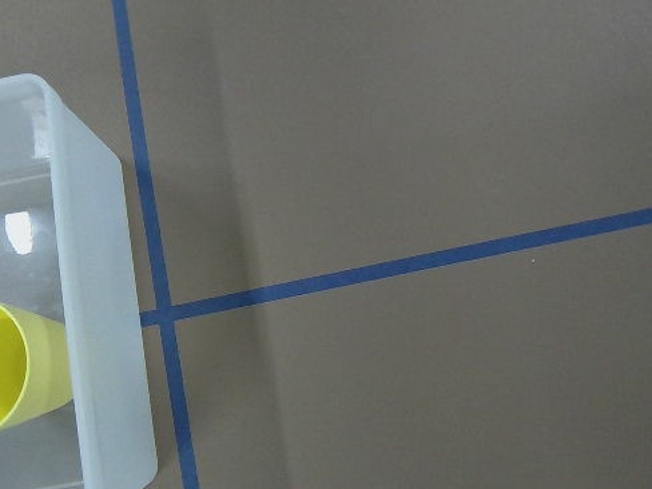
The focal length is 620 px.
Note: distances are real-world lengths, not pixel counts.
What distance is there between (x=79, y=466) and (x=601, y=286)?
0.356 meters

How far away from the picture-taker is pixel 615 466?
14.43 inches

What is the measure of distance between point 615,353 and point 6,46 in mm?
472

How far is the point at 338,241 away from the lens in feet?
1.356

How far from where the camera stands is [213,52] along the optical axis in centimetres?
44.8

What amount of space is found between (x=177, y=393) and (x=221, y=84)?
0.697 feet

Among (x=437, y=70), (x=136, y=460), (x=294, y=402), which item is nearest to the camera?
(x=136, y=460)

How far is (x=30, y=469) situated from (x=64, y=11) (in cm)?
32.0

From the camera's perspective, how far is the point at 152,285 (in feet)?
1.390

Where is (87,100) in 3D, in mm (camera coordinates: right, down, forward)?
(-167, -101, 453)

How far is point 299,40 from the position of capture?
44.2cm

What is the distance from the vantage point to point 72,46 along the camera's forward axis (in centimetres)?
46.2

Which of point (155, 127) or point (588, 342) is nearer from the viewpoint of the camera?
point (588, 342)

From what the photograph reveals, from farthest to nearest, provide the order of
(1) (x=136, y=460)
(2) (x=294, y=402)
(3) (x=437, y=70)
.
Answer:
1. (3) (x=437, y=70)
2. (2) (x=294, y=402)
3. (1) (x=136, y=460)

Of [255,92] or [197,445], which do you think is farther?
[255,92]

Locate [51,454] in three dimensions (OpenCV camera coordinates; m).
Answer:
(-0.179, 0.137, 0.411)

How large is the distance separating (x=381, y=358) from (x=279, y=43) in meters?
0.229

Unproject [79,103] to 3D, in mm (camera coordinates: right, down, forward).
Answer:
(-173, -99, 453)

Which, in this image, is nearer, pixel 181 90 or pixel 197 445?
pixel 197 445

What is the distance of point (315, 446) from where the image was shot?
39.1cm

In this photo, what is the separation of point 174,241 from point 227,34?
5.95 inches

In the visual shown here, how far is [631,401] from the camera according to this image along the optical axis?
0.372 meters

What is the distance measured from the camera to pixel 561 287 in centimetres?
39.0
